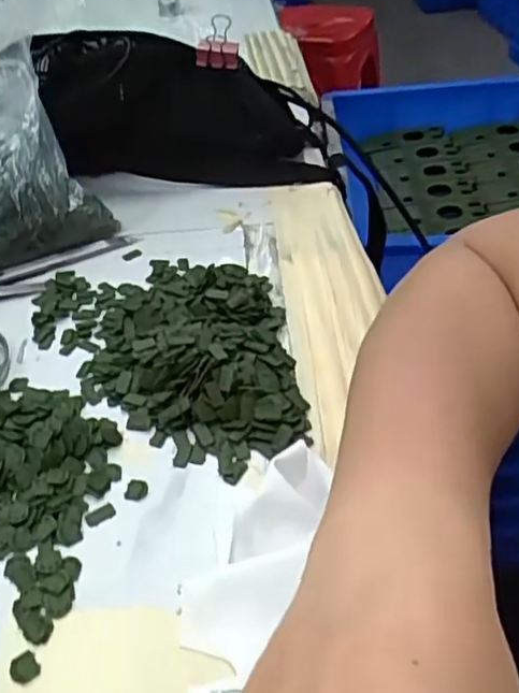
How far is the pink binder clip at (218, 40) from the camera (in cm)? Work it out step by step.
Endpoints: (218, 13), (218, 69)
Real size: about 4.2 cm
Apparent size = 69 - 13 = 56 px
Focal length: about 650 px
Distance = focal length * real size / apparent size = 650 * 4.2 / 56 = 48.8 cm
